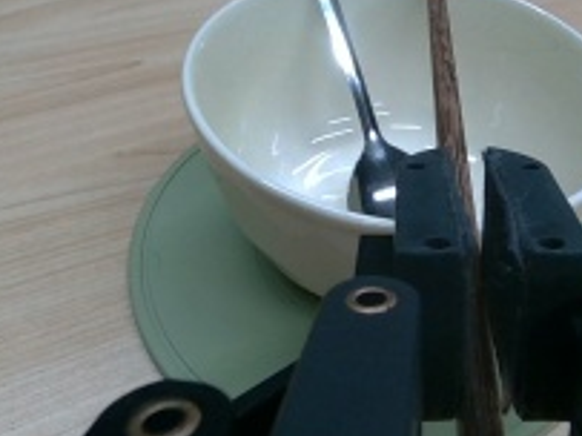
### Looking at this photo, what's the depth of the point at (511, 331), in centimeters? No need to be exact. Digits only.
8

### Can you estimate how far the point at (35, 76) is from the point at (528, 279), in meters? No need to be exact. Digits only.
0.26

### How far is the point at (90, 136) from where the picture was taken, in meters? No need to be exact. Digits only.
0.25

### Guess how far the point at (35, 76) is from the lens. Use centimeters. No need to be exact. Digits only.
28

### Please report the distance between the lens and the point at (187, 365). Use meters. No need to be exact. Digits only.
0.18

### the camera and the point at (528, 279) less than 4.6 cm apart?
no

